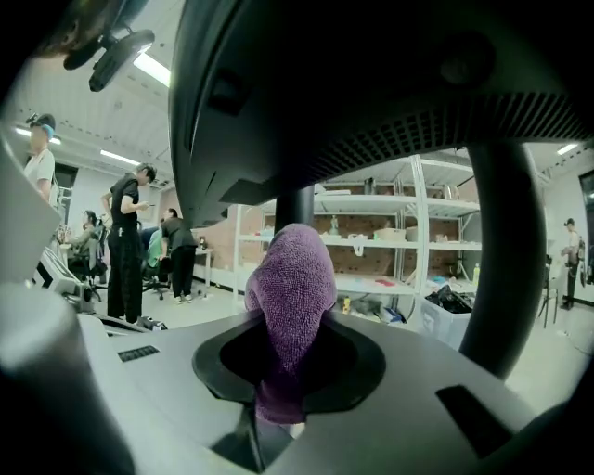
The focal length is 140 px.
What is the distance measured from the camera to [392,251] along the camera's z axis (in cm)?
163.5

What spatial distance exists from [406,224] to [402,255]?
41.4 centimetres

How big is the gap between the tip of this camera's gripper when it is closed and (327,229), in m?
1.914

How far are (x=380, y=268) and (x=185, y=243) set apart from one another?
8.881ft

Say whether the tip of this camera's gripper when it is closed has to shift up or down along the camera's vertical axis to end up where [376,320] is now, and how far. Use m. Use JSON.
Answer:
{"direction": "down", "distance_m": 0.794}

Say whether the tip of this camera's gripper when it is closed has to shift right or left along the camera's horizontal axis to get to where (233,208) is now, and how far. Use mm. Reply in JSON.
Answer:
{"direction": "left", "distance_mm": 1168}

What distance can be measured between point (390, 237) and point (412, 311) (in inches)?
29.00

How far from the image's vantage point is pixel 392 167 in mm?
1277

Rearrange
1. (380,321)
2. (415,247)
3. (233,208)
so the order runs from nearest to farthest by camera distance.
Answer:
(415,247), (380,321), (233,208)

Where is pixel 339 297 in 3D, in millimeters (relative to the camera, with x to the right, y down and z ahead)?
(608, 772, 1750)

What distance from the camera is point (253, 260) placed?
2.338 metres

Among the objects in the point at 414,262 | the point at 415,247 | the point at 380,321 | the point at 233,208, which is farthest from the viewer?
the point at 233,208

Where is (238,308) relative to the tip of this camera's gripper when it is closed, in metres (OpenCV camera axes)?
(-0.739, 0.887, 1.629)

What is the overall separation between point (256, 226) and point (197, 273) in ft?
6.379

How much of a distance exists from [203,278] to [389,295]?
3461mm

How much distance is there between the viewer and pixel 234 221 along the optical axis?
8.380 feet

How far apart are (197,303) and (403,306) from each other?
9.404 feet

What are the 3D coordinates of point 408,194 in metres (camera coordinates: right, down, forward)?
(1.594, -0.629, 1.575)

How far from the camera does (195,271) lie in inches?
112.73

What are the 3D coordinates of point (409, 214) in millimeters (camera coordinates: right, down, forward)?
(1524, -328, 1522)

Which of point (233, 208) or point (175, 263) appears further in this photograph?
point (233, 208)

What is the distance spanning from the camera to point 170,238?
1681mm

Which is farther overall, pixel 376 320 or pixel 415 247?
pixel 376 320

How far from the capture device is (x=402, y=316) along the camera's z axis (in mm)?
1254

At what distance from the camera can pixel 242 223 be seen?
2451 mm

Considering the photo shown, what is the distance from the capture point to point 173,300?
165.5 centimetres

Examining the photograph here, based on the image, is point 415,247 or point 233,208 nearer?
point 415,247
